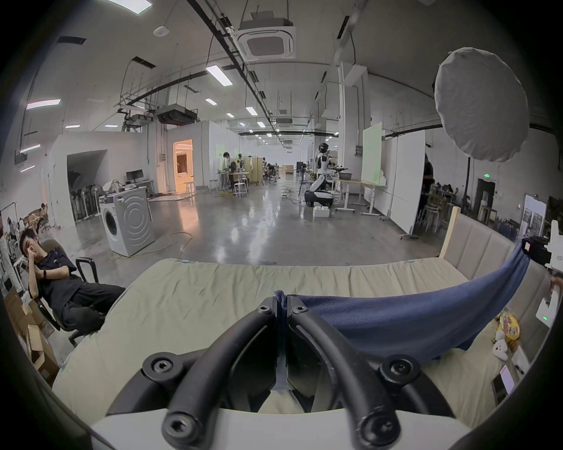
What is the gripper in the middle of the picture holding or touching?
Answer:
Dark blue fabric
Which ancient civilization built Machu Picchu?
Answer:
Machu Picchu was built by the Inca.
For pixel 186,137 and pixel 359,89, how much farther from the camera is the first? (Unit: meters) Answer in JSON.
Answer:
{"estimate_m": 1.42}
What is the depth value of pixel 383,233? (Unit: meters) Answer in JSON.
Answer:
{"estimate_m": 2.53}
What is the distance between the camera and the beige bed at 198,291? (Unit: meters) Answer in JSON.
Answer:
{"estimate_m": 0.66}
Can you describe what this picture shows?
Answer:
A wide fisheye view from a robot looks over a bed with a beige sheet in a large, open indoor workspace, with a person sitting in a chair on the left and other people and equipment farther back.
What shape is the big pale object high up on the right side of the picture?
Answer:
It is round, like a disc.
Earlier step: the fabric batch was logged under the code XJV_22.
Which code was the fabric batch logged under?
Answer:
The fabric batch was logged under XJV_22.
